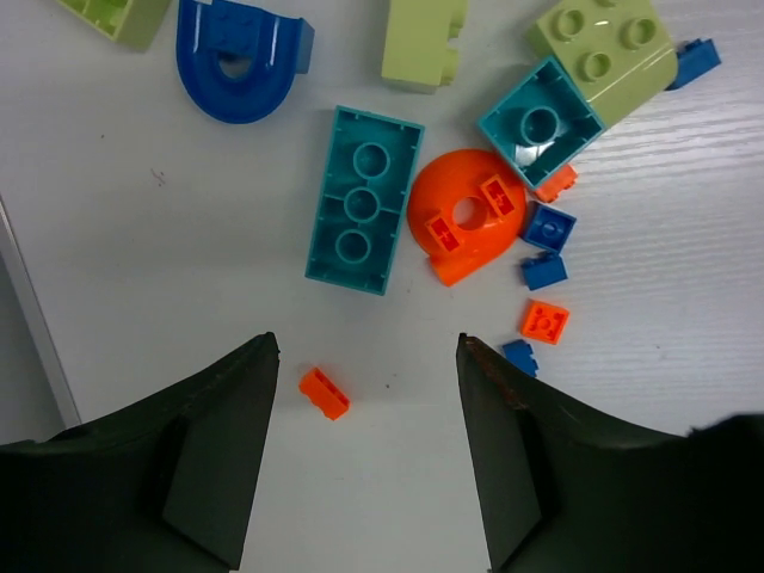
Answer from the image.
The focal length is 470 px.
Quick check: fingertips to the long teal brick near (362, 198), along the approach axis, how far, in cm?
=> It's 5.6 centimeters.
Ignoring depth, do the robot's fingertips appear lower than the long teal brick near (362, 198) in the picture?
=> Yes.
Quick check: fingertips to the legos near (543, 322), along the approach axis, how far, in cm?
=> It's 3.4 centimeters.
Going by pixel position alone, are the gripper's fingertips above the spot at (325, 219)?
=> No.
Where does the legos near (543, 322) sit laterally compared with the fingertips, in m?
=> It's 0.074 meters right.
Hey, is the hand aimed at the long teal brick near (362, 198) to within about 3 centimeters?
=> Yes
